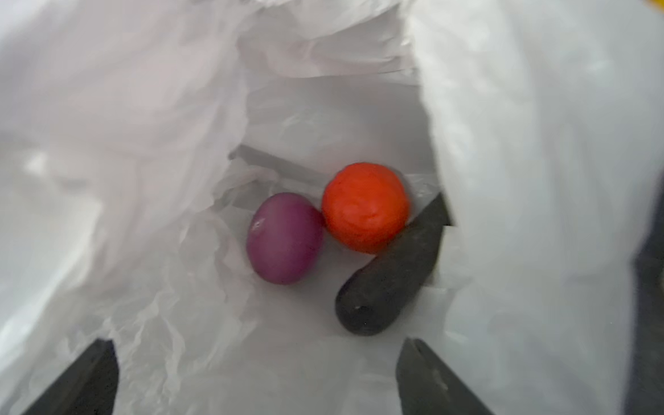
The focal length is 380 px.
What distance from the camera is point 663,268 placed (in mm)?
370

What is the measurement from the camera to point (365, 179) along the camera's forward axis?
340 millimetres

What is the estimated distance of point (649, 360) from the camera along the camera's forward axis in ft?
1.126

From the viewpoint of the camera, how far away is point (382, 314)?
0.322 meters

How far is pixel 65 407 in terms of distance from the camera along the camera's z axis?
0.220 feet
